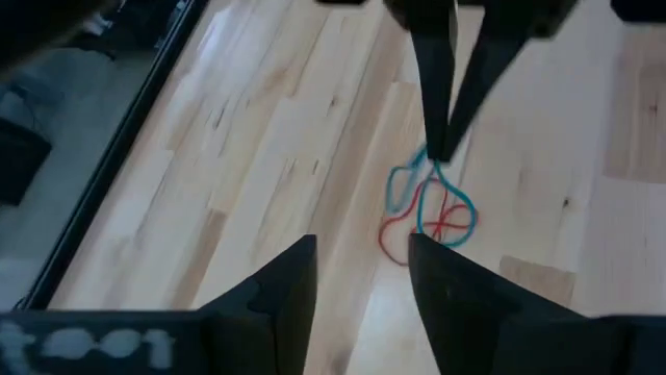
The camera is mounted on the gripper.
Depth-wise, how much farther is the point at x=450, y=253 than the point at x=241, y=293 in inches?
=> 0.9 inches
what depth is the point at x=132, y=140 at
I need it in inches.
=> 19.0 inches
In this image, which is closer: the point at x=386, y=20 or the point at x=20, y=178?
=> the point at x=386, y=20
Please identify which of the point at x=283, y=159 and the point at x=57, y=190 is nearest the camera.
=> the point at x=283, y=159
